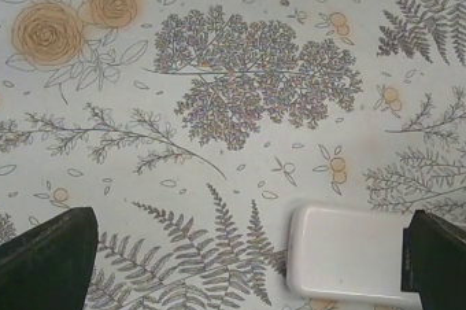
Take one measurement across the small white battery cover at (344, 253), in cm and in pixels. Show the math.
Real size ~ 6.6 cm
Endpoints: (289, 247), (400, 259)
Apparent size = sqrt((400 - 289)**2 + (259 - 247)**2) = 112 px
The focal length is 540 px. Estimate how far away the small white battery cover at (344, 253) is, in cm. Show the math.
Depth = focal length * real size / apparent size = 540 * 6.6 / 112 = 31.8 cm
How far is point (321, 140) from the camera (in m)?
0.334
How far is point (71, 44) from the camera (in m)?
0.308
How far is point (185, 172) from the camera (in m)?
0.311
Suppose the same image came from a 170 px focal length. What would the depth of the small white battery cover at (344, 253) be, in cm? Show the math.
Depth = focal length * real size / apparent size = 170 * 6.6 / 112 = 10.0 cm
